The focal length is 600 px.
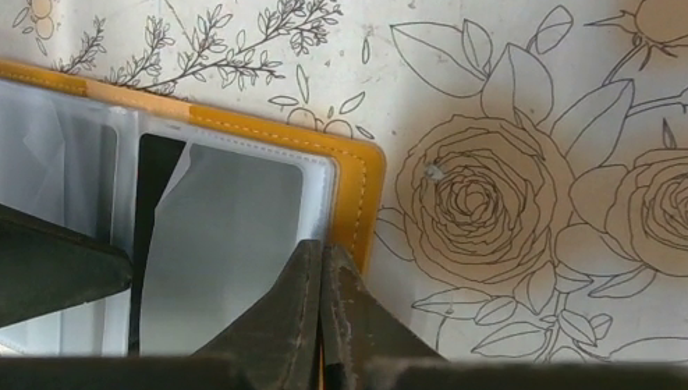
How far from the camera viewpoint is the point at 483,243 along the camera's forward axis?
0.138 m

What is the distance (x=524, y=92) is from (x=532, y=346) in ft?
0.186

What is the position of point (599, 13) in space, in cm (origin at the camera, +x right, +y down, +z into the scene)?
(5.1, -3.6, 12.0)

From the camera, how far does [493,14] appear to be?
12.9 centimetres

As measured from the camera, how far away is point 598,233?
0.417ft

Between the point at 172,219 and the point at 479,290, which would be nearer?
the point at 479,290

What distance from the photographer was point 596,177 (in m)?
0.125

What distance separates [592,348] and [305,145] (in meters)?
0.081

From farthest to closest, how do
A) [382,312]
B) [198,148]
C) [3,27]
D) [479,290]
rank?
1. [3,27]
2. [198,148]
3. [479,290]
4. [382,312]

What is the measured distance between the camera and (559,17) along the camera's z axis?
0.123 meters

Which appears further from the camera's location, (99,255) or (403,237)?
(99,255)

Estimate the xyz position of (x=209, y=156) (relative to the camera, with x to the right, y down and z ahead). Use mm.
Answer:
(-37, -11, 164)

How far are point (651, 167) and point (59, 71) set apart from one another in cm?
17.3

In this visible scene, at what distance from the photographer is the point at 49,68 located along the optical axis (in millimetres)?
194

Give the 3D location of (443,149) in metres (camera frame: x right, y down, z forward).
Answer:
(0.023, -0.010, 0.139)

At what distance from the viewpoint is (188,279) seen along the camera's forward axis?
0.173 m

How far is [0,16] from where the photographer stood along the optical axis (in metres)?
0.200

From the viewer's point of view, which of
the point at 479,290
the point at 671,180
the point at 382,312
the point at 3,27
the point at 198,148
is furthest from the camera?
the point at 3,27

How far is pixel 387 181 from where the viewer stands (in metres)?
0.146

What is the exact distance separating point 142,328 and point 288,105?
85mm

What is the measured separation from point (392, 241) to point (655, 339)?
6.0cm

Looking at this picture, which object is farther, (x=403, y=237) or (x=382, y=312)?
(x=403, y=237)
